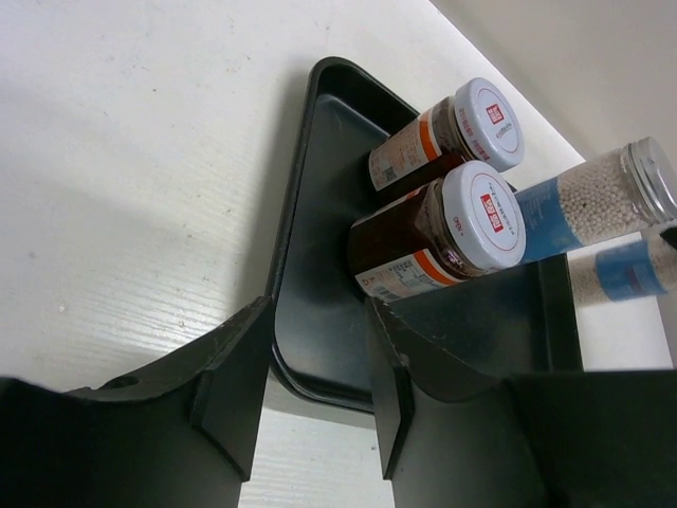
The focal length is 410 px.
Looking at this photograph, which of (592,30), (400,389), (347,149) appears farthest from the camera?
(592,30)

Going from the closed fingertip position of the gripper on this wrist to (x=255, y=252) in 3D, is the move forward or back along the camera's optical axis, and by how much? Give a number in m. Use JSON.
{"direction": "forward", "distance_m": 0.085}

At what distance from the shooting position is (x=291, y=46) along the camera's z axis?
304 millimetres

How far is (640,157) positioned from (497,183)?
0.360ft

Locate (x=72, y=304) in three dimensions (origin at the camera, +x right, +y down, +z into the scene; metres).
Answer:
(-0.109, 0.019, 0.172)

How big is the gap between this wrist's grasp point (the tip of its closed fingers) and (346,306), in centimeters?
11.6

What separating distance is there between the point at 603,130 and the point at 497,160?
52.6cm

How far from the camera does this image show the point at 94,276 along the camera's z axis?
0.180m

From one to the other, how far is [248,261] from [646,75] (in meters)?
0.615

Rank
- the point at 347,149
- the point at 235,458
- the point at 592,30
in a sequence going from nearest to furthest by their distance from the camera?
the point at 235,458 → the point at 347,149 → the point at 592,30

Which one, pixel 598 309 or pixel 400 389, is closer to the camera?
pixel 400 389

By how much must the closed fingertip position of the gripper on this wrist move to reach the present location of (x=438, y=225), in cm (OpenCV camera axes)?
(6.0, -3.4, 6.3)

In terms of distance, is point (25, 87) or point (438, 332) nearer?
point (25, 87)

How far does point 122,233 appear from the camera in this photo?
0.633ft

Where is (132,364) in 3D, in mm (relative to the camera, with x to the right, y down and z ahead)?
(-87, 46, 180)

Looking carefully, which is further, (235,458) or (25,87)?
(25,87)

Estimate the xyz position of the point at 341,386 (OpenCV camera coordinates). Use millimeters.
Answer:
(6, 75, 243)

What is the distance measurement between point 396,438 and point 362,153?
0.883 ft

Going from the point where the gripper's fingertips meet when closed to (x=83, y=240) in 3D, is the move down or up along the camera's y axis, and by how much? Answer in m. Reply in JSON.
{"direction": "up", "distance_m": 0.025}

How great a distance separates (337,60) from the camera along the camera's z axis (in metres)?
0.292

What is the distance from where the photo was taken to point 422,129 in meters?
0.268

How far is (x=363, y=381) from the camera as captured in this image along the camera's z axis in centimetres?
25.5

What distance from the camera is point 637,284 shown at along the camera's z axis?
42.5 centimetres

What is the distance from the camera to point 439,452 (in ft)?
0.181

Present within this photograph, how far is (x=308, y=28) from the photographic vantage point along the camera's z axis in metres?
0.321

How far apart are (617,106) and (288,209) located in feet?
1.981

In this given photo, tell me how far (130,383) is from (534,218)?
305mm
